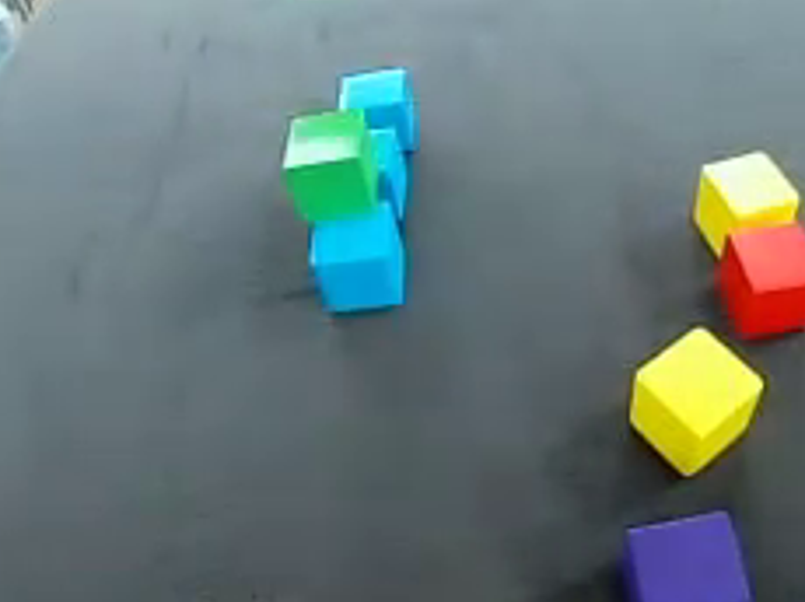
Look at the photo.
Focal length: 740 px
For a person standing where the camera is and facing the same way, which hand, left or right, is farther from the yellow cube @ [698, 393]? left
Want the yellow cube @ [698, 393] farther from the image centre? Push it from which side, left or right? left
Reading this image like a line of Arabic text, which would you reach first, the small light blue cube @ [355, 253] or the red cube @ [768, 274]? the red cube
Turning the picture a quarter turn clockwise, is the red cube @ [768, 274] then below or above the small light blue cube @ [355, 253]? below
Which of the red cube @ [768, 274] or the yellow cube @ [698, 393] would a wiper moving upward from the image's bottom border reach sooner? the yellow cube
